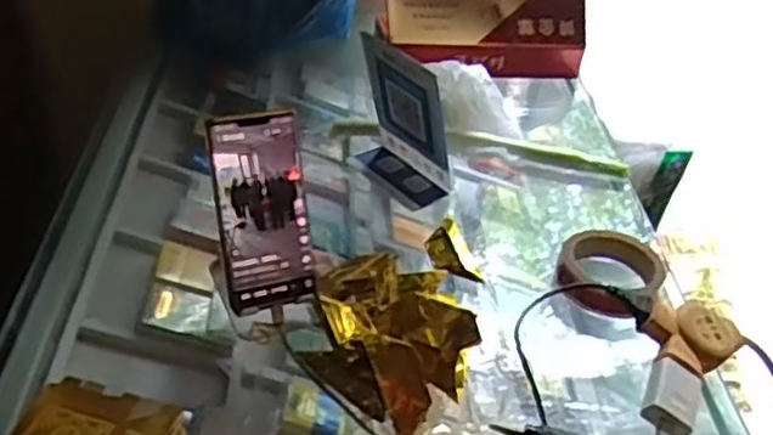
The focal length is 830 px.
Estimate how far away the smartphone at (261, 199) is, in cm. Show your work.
Edges: (250, 113), (274, 305)
Actual size across the view ~ 16.2 cm
Size in pixels = sqrt((274 - 250)**2 + (305 - 113)**2) = 193 px
Distance from the camera = focal length * actual size / size in pixels = 830 * 16.2 / 193 = 69.7 cm
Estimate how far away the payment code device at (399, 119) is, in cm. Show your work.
Edges: (390, 44), (407, 206)
Actual size across the view ~ 17.5 cm
Size in pixels = sqrt((407 - 390)**2 + (206 - 44)**2) = 163 px
Distance from the camera = focal length * actual size / size in pixels = 830 * 17.5 / 163 = 89.1 cm
